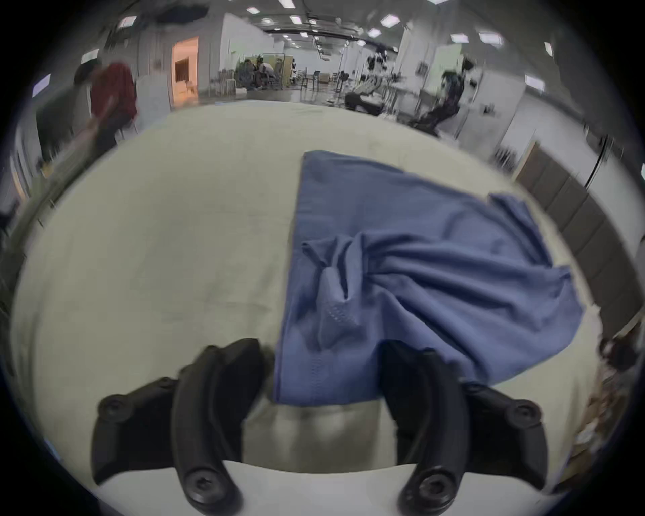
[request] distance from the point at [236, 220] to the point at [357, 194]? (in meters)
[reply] Best guess: 0.136 m.
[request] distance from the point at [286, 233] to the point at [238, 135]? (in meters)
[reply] Best guess: 0.240 m.
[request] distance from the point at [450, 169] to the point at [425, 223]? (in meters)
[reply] Best guess: 0.266 m.
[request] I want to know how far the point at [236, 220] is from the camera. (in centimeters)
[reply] I'd estimate 13.9 cm.
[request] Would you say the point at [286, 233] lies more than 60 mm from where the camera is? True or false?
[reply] True.
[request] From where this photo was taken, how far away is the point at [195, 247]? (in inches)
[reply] The point at [195, 247] sits about 4.7 in away.
